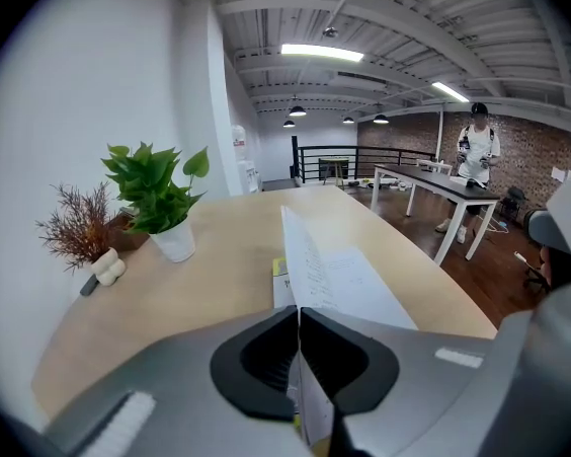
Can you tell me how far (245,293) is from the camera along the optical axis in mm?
255

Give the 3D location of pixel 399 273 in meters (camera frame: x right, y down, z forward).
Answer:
(0.220, 0.086, 0.244)

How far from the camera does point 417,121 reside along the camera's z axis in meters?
3.22

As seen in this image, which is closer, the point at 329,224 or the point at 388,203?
the point at 329,224

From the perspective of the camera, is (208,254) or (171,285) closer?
(171,285)

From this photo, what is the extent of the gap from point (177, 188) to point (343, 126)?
714.2cm

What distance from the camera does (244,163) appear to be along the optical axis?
1.86m

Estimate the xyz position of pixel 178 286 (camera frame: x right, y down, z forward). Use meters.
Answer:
(-0.229, 0.121, 0.280)

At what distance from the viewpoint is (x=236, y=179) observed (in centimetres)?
157.9

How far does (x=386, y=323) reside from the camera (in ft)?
0.52

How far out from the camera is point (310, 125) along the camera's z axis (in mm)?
5274

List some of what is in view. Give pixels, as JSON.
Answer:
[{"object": "page", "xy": [318, 270]}]

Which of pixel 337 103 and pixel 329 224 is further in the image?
pixel 337 103

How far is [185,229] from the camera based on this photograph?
0.34 meters

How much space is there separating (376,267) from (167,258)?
52.2 cm

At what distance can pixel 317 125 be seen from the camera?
17.407 feet

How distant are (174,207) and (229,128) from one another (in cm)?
153.4

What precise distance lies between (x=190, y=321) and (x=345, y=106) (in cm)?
729.4
